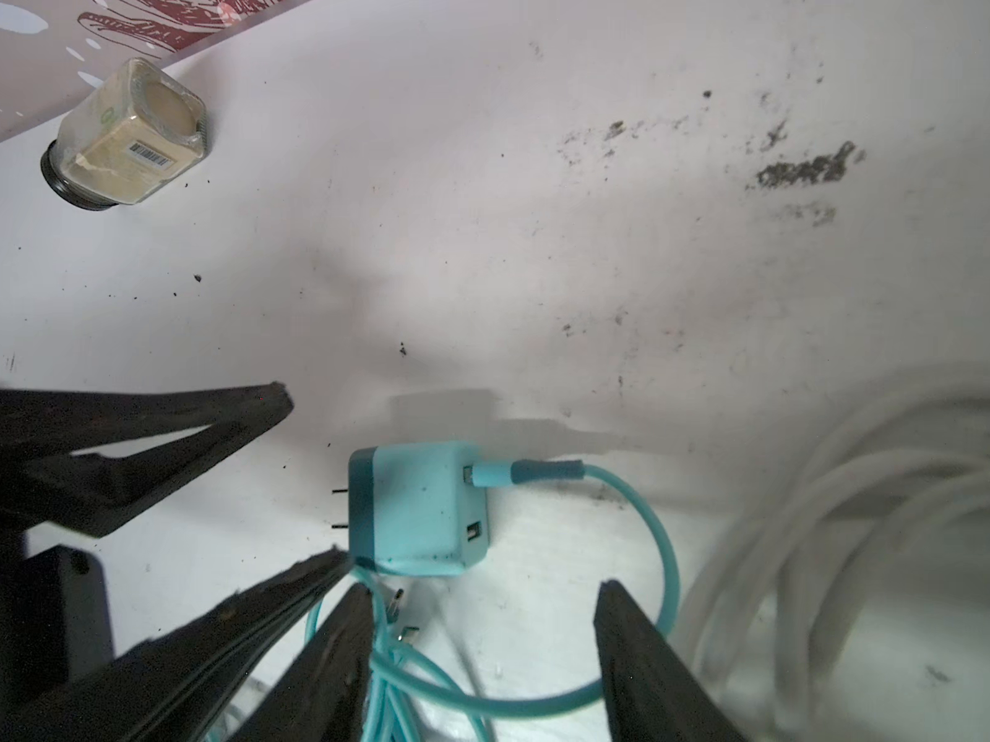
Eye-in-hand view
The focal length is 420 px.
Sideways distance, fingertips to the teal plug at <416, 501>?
2.2 cm left or so.

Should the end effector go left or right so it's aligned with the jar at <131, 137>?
Left!

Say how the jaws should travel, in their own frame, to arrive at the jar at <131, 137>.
Go 20.4 cm left, 8.9 cm up and 21.3 cm forward.

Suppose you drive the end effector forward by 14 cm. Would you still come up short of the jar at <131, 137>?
Yes.

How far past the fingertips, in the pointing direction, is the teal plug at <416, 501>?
That'd be 4.5 cm.

